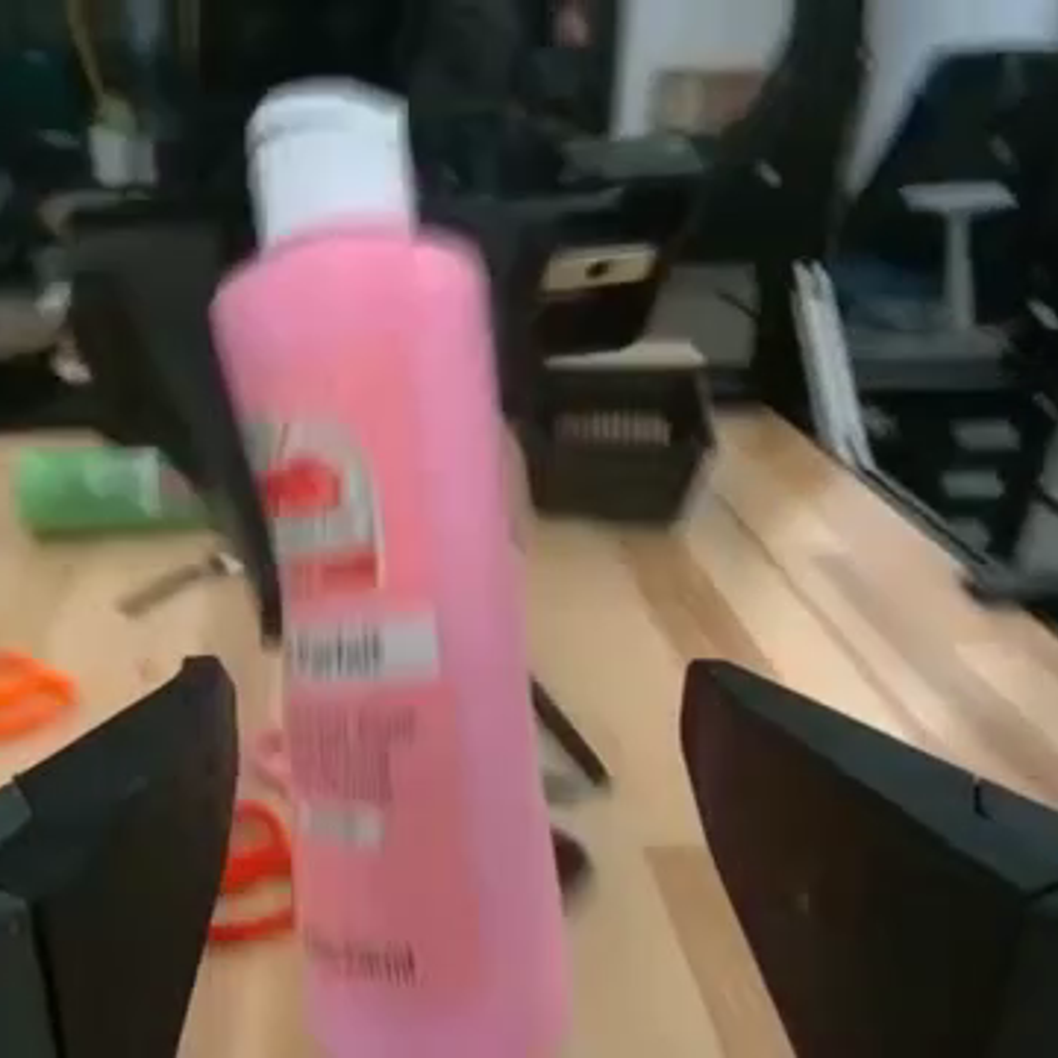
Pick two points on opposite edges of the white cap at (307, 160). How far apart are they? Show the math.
True size ≈ 2.9 cm
Edges: (248, 170), (410, 143)
Size in pixels = √((410 - 248)² + (170 - 143)²) = 164 px
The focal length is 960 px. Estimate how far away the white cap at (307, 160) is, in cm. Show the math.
Depth = focal length × true size / size in pixels = 960 × 2.9 / 164 = 17.0 cm
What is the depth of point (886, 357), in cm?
76.4
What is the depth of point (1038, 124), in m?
2.27
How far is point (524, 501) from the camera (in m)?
0.58
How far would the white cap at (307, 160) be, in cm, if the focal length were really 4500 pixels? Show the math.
Depth = focal length × true size / size in pixels = 4500 × 2.9 / 164 = 79.6 cm
